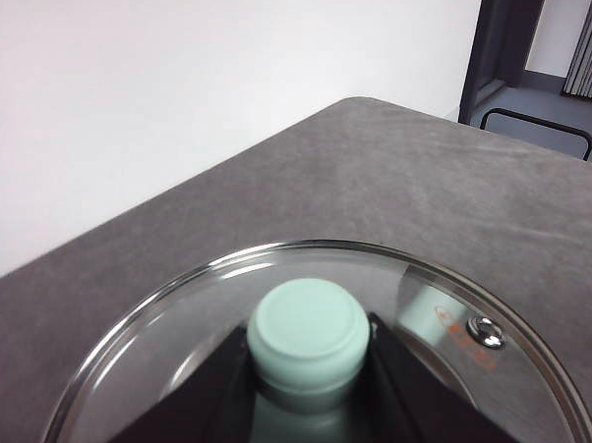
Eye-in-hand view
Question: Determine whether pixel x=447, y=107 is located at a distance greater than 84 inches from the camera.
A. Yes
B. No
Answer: B.

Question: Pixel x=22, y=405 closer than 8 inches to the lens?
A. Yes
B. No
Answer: B.

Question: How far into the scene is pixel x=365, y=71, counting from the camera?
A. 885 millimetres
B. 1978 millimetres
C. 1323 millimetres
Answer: A.

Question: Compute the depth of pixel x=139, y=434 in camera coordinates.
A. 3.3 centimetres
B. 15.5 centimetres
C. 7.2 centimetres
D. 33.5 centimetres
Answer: C.

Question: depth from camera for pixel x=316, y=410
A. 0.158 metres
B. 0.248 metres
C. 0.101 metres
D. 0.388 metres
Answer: C.

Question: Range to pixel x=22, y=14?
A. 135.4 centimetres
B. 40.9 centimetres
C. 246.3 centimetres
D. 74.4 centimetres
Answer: B.

